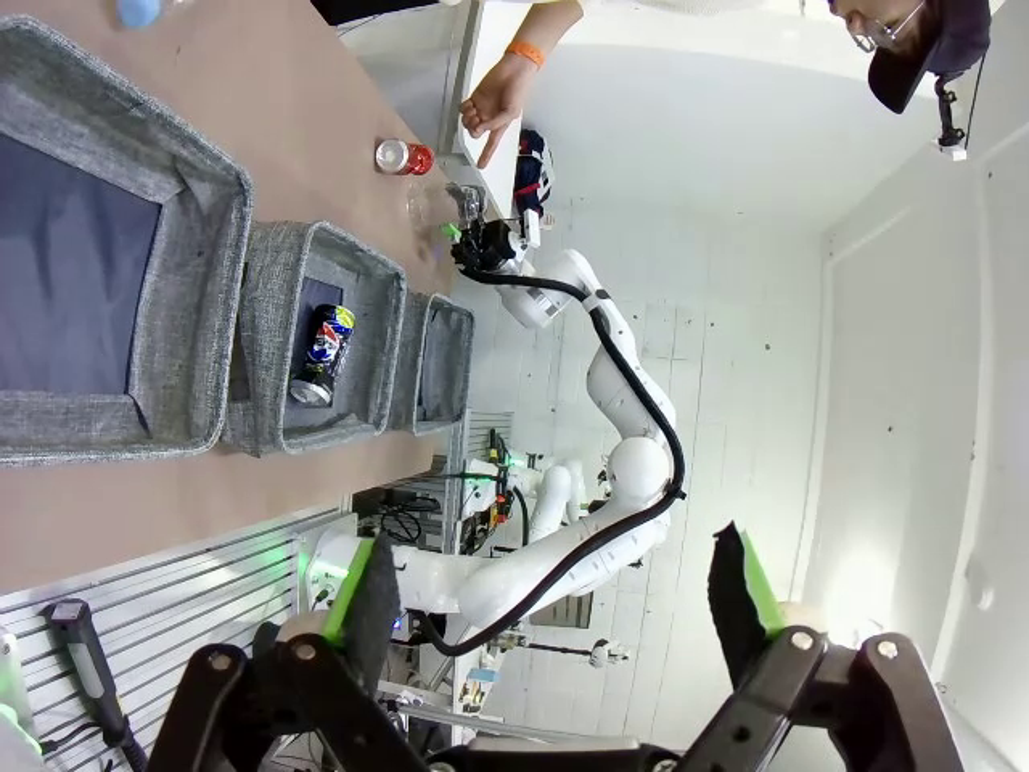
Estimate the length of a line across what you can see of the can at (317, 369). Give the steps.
Real size: about 12.2 cm
Edge pixels: (307, 406), (336, 306)
Apparent size = sqrt((336 - 307)^2 + (406 - 306)^2) = 104 px
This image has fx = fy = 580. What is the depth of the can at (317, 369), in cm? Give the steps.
Depth = focal length * real size / apparent size = 580 * 12.2 / 104 = 68.0 cm
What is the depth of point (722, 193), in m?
3.147
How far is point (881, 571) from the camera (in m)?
2.288
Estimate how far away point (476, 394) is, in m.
3.689
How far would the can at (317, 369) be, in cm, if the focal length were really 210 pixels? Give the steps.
Depth = focal length * real size / apparent size = 210 * 12.2 / 104 = 24.6 cm
